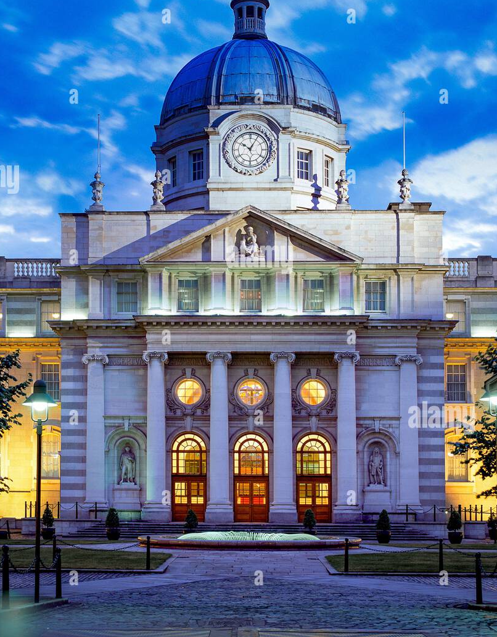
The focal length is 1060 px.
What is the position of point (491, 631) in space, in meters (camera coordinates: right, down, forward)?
(4.29, 5.52, 18.87)

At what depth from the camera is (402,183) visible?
207ft

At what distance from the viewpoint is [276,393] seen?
58.3 meters

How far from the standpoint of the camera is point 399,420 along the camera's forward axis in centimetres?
5962

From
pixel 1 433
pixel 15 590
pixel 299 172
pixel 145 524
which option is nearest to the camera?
pixel 15 590

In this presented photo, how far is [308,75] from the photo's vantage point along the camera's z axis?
235ft

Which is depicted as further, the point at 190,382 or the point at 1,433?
the point at 190,382

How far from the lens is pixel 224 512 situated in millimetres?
57295

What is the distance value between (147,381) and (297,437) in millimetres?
9060

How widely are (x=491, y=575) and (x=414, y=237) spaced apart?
124ft

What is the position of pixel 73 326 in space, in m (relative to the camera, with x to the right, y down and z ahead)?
(-10.02, 0.44, 60.87)

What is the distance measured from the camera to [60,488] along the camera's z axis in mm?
60686

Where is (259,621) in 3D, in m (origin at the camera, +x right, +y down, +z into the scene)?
(0.21, 5.79, 20.48)

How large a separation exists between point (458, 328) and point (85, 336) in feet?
80.0

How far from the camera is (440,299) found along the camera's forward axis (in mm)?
61537

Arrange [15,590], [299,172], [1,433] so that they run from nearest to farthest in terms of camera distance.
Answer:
[15,590], [1,433], [299,172]

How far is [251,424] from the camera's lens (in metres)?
59.1

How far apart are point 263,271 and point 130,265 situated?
7798 mm

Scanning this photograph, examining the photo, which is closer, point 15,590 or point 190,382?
point 15,590

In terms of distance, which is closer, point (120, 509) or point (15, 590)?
point (15, 590)

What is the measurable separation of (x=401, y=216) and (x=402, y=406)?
36.6ft

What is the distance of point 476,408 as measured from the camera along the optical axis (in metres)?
67.1

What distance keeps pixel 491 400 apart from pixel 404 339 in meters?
36.2
